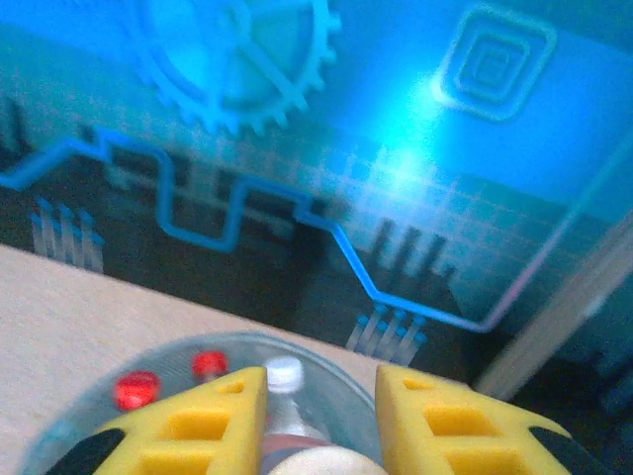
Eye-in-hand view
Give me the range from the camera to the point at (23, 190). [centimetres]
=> around 65.2 cm
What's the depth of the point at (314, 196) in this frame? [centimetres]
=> around 58.8 cm
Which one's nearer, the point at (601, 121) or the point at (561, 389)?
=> the point at (601, 121)
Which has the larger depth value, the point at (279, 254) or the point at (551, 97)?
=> the point at (279, 254)
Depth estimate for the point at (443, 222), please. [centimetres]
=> around 58.1 cm
